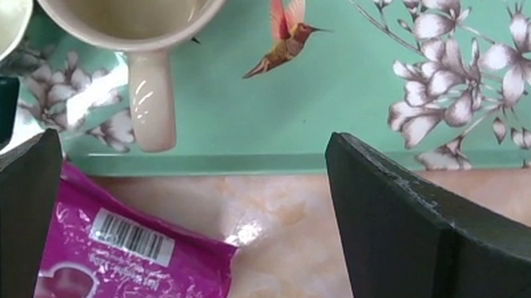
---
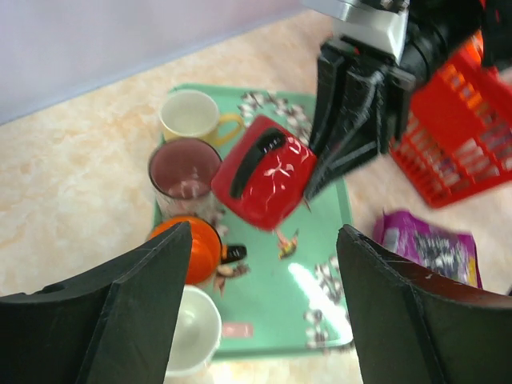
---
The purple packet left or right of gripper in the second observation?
right
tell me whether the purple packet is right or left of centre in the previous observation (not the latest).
left
